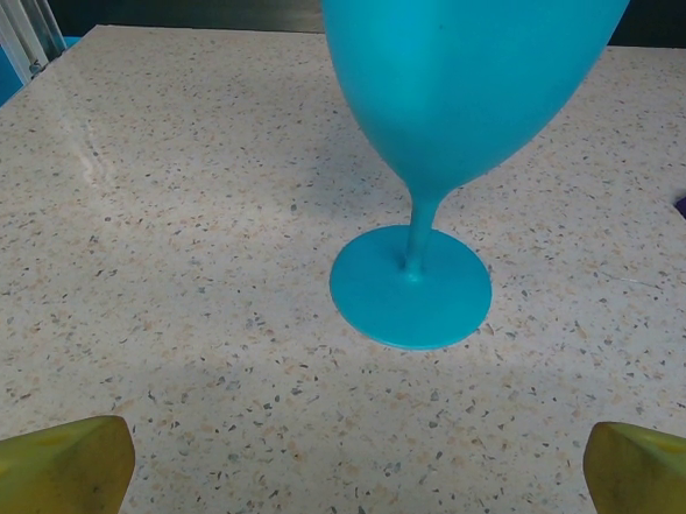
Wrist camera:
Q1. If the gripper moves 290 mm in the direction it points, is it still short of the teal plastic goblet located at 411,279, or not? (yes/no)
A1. No

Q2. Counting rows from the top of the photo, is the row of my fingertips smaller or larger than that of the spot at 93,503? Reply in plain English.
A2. The row number is smaller for the fingertips.

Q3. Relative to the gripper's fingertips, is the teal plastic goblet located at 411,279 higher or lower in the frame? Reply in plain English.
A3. In the frame, the teal plastic goblet located at 411,279 appears higher than the gripper's fingertips.

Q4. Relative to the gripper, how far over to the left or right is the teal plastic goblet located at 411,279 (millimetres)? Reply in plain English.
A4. To line the gripper up with the teal plastic goblet located at 411,279, it needs to move 25 mm to the right.

